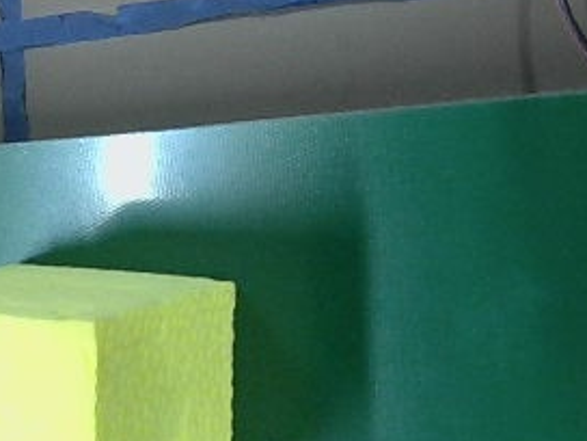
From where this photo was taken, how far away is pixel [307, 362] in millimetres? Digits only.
227
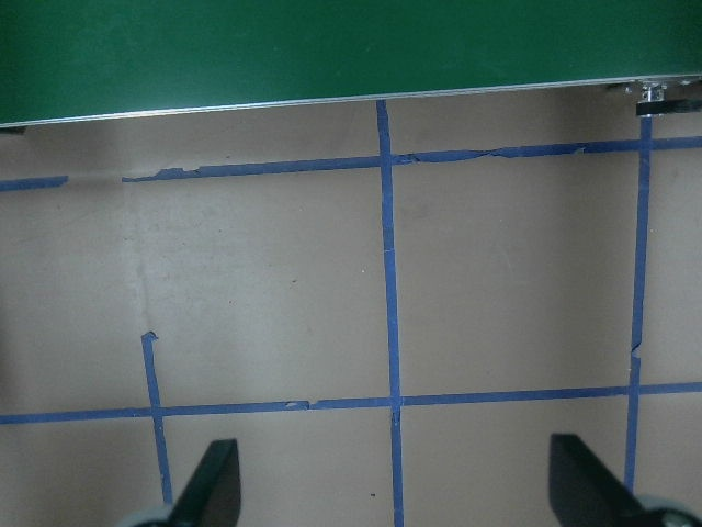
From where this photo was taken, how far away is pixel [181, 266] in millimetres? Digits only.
495
